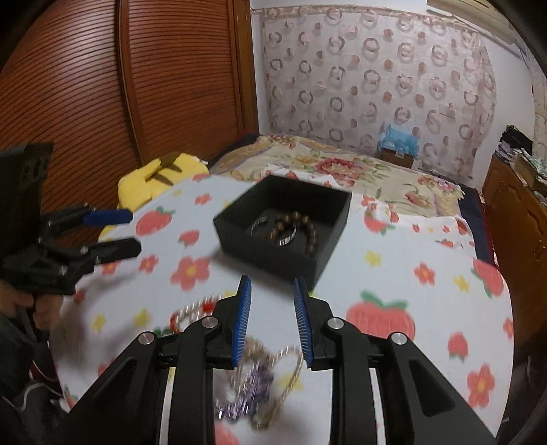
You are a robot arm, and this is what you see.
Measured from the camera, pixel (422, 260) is 9.2 inches away.
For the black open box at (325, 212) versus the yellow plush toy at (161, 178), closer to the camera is the black open box.
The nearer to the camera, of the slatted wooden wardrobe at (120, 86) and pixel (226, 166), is the slatted wooden wardrobe at (120, 86).
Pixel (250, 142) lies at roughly 49.3 inches from the camera.
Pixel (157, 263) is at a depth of 10.4 inches.
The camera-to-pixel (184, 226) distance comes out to 12.7 inches.
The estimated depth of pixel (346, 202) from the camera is 9.4 inches.
